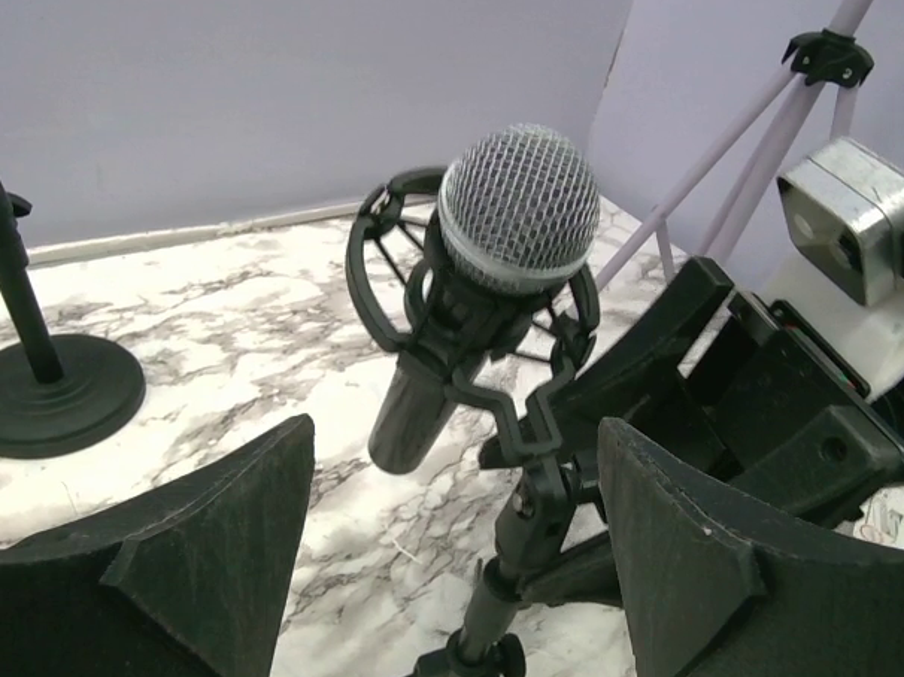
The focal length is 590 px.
> Is the gripper to the left of the black mic tripod at (70, 388) in the image? Reply YES or NO.
NO
> How far ahead along the tool axis is the black mic tripod at (70, 388) from the TCP?
about 16.4 centimetres
